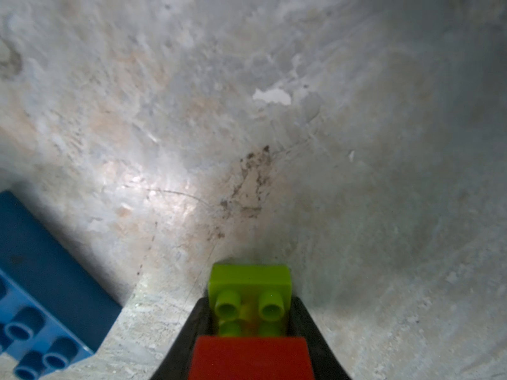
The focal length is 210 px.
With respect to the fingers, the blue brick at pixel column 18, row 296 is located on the left.
